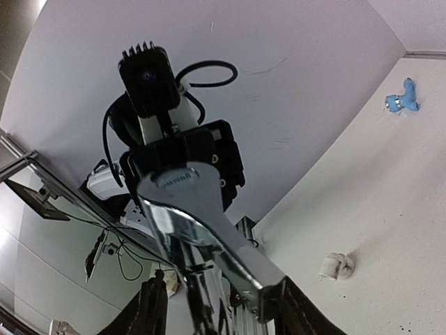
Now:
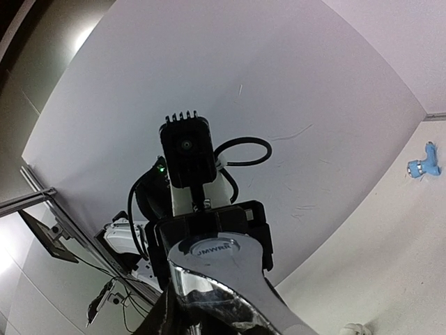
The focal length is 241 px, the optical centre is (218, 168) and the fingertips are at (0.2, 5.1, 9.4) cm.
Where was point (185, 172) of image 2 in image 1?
[149, 102]
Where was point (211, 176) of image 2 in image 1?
[174, 102]
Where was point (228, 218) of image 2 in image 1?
[195, 142]
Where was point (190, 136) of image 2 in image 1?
[149, 67]
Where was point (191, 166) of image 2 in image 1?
[154, 96]
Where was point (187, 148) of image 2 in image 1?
[148, 79]
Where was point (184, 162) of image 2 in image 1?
[146, 93]
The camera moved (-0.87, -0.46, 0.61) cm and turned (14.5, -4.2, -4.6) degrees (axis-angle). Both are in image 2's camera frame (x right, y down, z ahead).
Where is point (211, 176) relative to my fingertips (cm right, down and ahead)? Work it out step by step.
Match in image 1: (174, 102)
Lens distortion: too large to triangulate
Depth by eye ≈ 18.0 cm
Right of the camera = (x − centre x) × depth / focal length = (211 − 218) × 18.0 / 241 = -0.5 cm
Down from the camera = (y − centre y) × depth / focal length = (176 − 168) × 18.0 / 241 = 0.6 cm
Offset = (right, down, depth) − fingertips = (-0.5, 0.6, 18.0) − (0.2, 5.1, 9.4) = (-0.7, -4.5, 8.6) cm
If I closed now, would that point be between the fingertips? no
